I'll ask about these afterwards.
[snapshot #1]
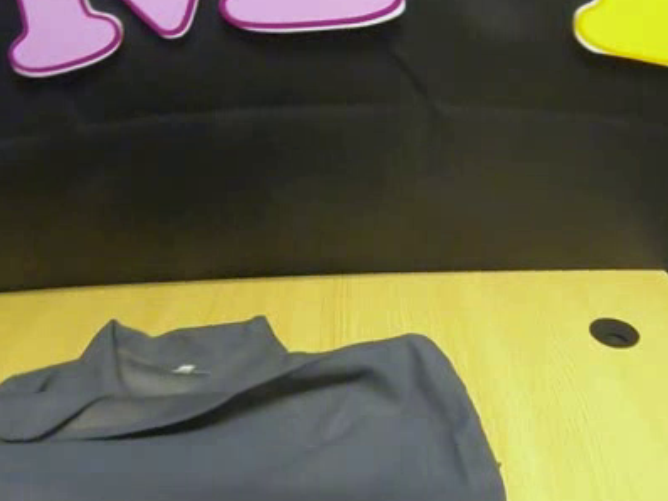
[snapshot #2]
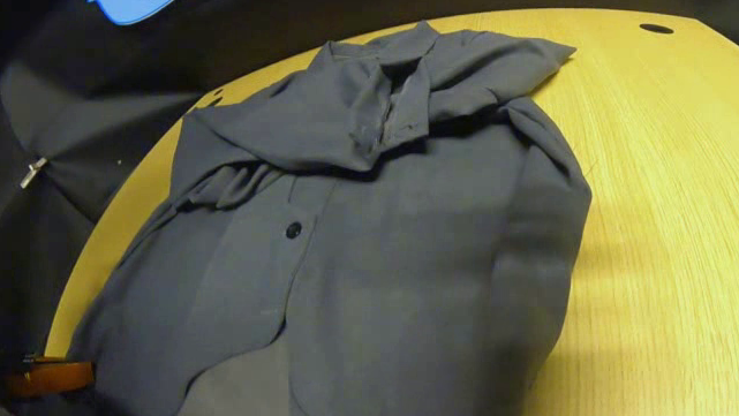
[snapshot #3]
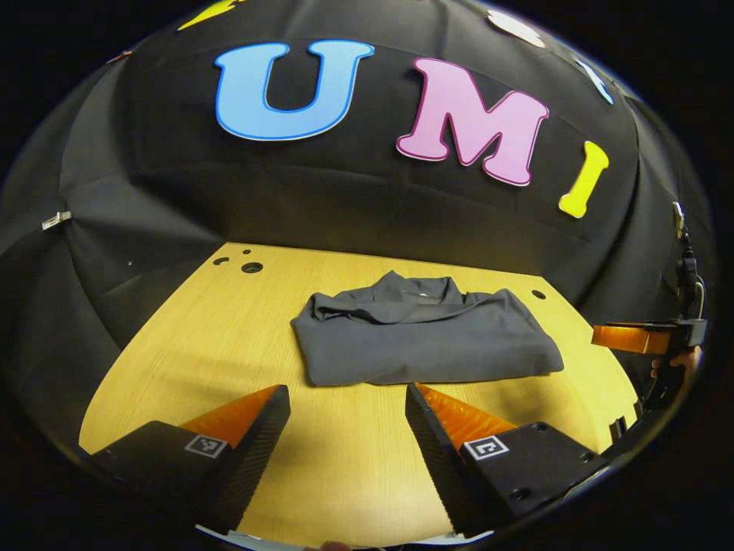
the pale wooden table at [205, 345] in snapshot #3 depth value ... 32.0 cm
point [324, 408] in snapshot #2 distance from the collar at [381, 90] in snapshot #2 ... 27.2 cm
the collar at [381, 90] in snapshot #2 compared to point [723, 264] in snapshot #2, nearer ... point [723, 264] in snapshot #2
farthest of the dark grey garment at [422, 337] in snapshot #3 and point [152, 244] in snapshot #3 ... point [152, 244] in snapshot #3
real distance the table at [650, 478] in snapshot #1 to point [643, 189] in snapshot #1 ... 36.4 cm
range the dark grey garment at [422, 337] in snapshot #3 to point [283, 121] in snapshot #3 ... 52.5 cm
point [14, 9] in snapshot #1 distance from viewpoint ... 38.2 cm
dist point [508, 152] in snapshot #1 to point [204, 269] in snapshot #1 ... 37.8 cm
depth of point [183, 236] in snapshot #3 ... 53.2 cm
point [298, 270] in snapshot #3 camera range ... 57.2 cm
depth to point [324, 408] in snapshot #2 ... 14.8 cm
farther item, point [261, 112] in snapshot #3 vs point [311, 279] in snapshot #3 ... point [311, 279] in snapshot #3
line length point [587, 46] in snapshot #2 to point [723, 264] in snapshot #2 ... 38.8 cm
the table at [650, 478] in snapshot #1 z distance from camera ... 31.7 cm
